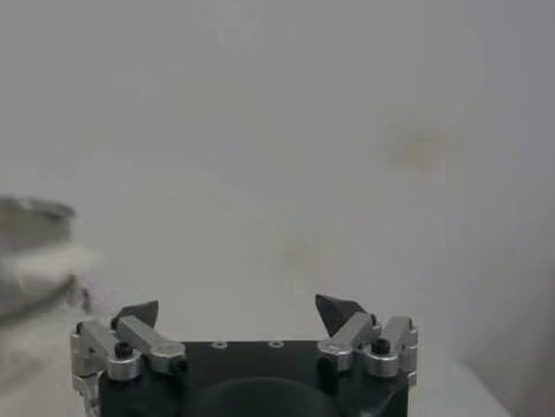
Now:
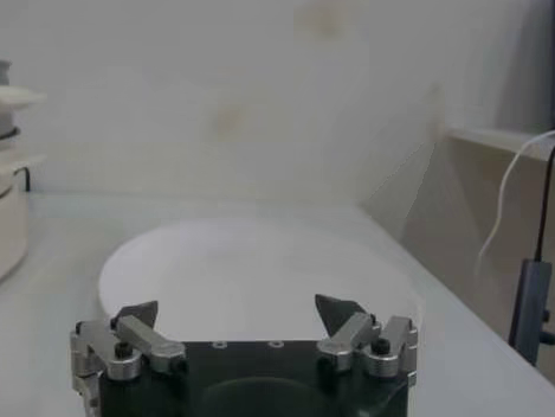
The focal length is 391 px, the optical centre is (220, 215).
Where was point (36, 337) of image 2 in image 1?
out of view
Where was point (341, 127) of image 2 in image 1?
[436, 265]
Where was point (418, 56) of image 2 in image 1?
[531, 188]
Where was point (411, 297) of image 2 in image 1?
out of view
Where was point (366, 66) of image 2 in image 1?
[465, 199]
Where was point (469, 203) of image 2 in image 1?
out of view
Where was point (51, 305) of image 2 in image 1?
out of view
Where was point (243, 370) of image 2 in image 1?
on the gripper
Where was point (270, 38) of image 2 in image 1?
[351, 168]
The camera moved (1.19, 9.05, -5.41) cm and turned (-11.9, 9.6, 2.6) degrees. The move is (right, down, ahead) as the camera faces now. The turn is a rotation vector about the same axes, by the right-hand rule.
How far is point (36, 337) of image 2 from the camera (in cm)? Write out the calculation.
In image 1: out of view, so can't triangulate
Depth ≈ 33.3 cm
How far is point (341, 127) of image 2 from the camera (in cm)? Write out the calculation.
In image 1: (436, 265)
Lens distortion: small
With the camera's turn undone = (436, 265) rotated by (11.9, -9.6, -2.6) degrees = (357, 175)
Shift in y = 175 - 127 = 48 px
Pixels from centre = 175 - 215 = -40 px
Depth = (focal length · move down - pixels from centre · move ahead) / shift = (391 · 9.05 - (-40) · (-5.41)) / 48 = (3538.55 - 216.4) / 48 = 3322.15 / 48 = 69.2 cm
